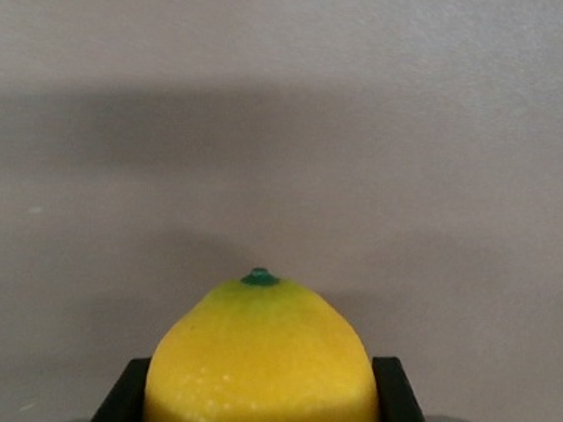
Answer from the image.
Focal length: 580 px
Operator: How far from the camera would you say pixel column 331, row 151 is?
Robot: 7.9 inches.
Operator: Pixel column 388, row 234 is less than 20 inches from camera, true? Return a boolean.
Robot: True
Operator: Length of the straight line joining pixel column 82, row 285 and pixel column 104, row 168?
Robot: 1.8 inches.
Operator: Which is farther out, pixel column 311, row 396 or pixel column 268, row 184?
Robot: Pixel column 268, row 184.
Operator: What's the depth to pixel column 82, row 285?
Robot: 8.7 inches.
